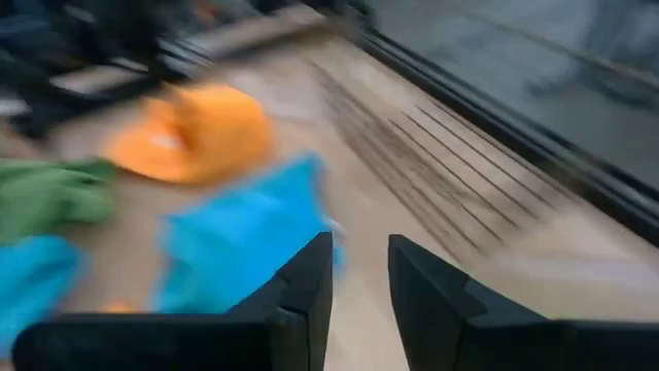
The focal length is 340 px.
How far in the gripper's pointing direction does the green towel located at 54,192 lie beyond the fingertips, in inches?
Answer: About 9.4in.
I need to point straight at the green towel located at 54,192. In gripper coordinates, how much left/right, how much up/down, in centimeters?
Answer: The gripper should go 31.4cm to the left and 7.6cm down.
